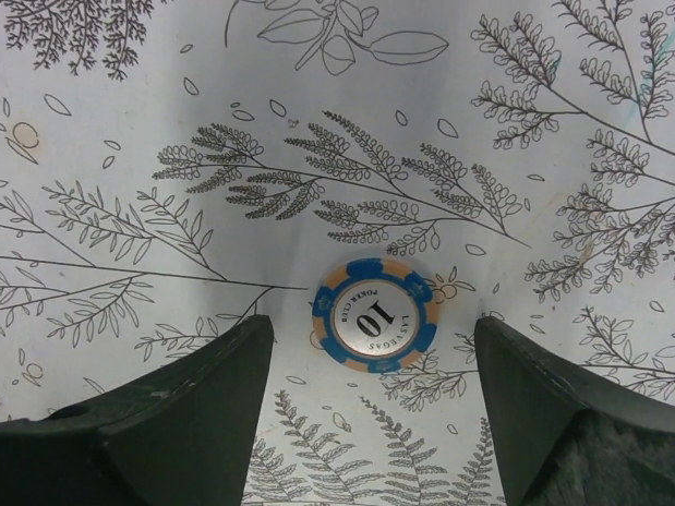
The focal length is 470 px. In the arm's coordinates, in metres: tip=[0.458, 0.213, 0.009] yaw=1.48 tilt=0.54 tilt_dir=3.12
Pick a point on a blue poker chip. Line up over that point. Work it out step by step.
Blue poker chip: at (375, 308)
Where the gripper would land: (373, 322)
Error right in the image ≈ 0.001 m
Error up in the image ≈ 0.005 m
Image right, in the arm's axes = (cos(yaw), sin(yaw)) = (cos(1.48), sin(1.48)) = (0.091, 0.996)
Image up, in the arm's axes = (-sin(yaw), cos(yaw)) = (-0.996, 0.091)
Move = error right × image right + error up × image up = 0.001 × (0.091, 0.996) + 0.005 × (-0.996, 0.091) = (-0.005, 0.001) m
New position = tip + move = (0.458, 0.213) + (-0.005, 0.001) = (0.453, 0.214) m
Length of the move = √((-0.005)² + 0.001²) = 0.005 m
Lined up already (within 0.02 m)? 0.005 < 0.02, so yes
